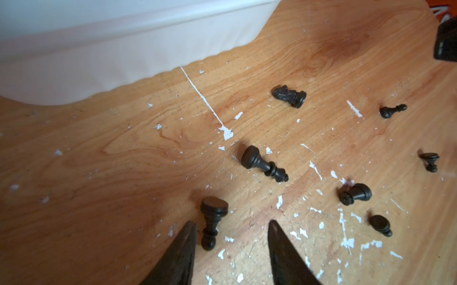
If the white box @ (78, 49) were pushed directly toward the centre of the photo, which way would it move in the image, left or right? right
If I flick the white box @ (78, 49) sideways toward whichever left-or-right border of the image is farthest, does it go right or left? right
